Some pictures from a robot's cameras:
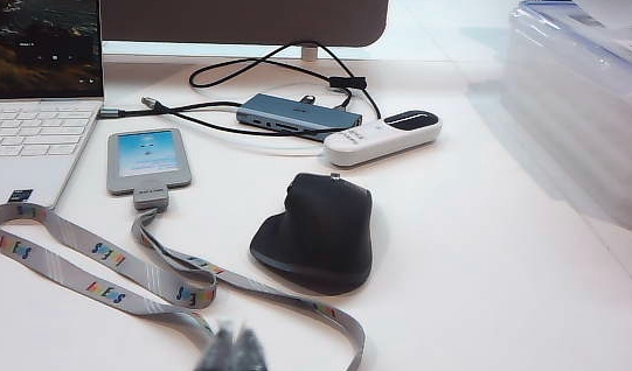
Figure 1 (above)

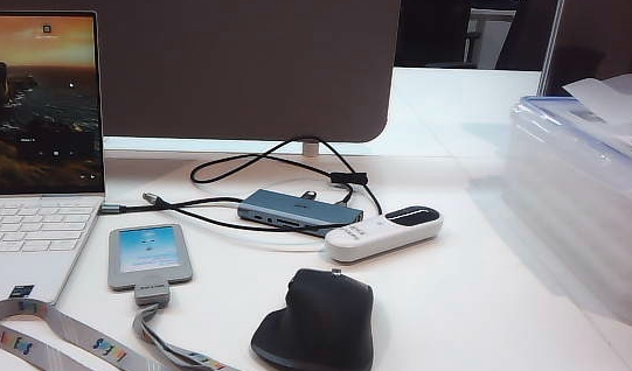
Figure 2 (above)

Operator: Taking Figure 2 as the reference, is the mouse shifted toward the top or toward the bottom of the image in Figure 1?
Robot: toward the top
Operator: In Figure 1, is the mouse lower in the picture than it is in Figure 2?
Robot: no
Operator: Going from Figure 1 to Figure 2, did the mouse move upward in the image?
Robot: no
